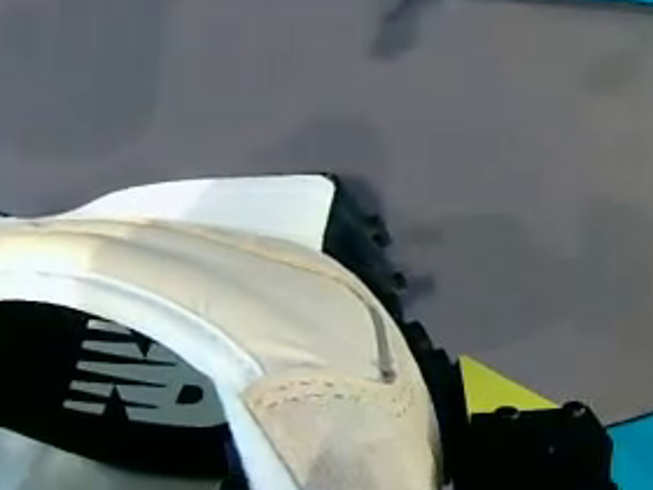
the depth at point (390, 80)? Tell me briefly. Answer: Point (390, 80) lies at roughly 353 millimetres from the camera.
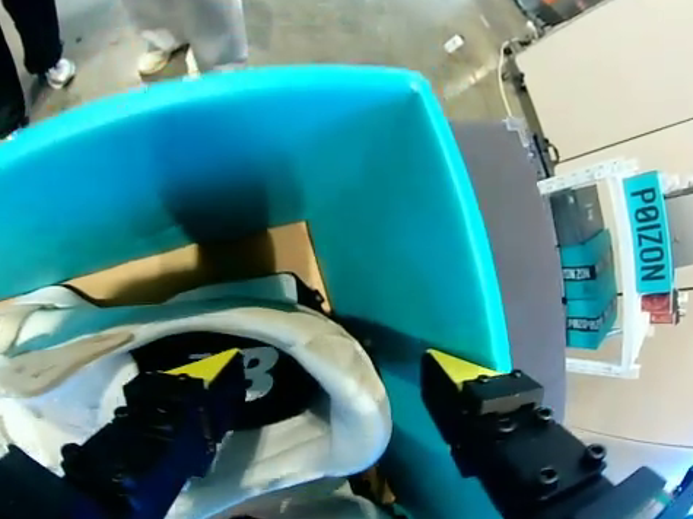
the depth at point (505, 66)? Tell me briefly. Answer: Point (505, 66) lies at roughly 1678 millimetres from the camera.
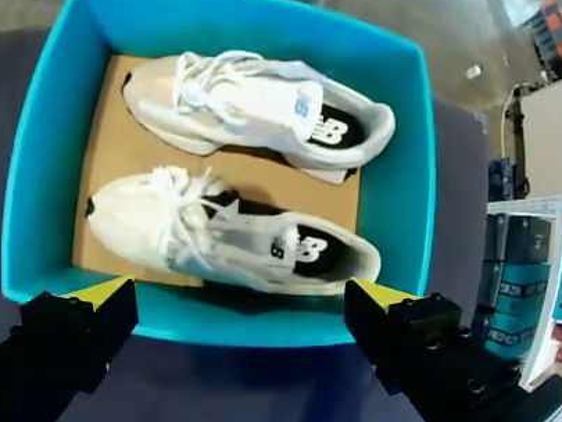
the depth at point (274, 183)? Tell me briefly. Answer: Point (274, 183) lies at roughly 352 millimetres from the camera.
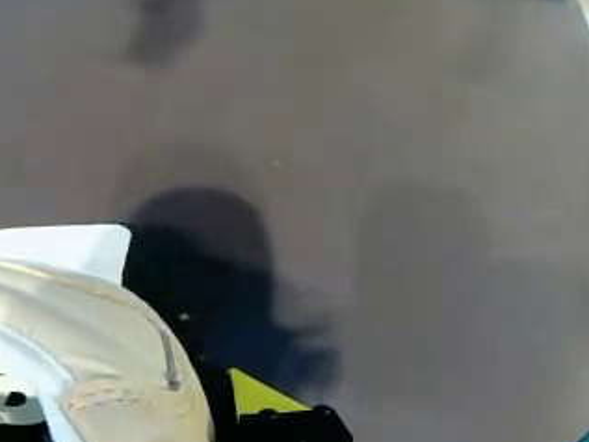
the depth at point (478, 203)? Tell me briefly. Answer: Point (478, 203) lies at roughly 210 millimetres from the camera.
